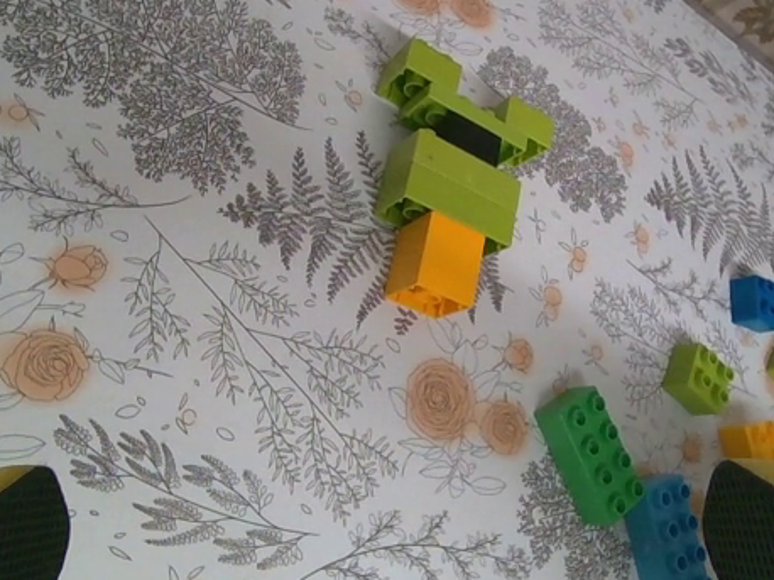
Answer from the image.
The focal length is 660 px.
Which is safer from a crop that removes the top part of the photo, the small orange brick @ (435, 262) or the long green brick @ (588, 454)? the long green brick
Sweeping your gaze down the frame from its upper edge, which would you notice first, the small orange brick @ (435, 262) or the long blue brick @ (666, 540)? the small orange brick
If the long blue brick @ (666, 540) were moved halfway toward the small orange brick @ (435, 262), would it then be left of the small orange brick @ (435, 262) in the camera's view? no
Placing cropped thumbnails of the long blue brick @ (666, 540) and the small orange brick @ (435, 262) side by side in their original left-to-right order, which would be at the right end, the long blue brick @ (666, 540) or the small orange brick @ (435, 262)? the long blue brick
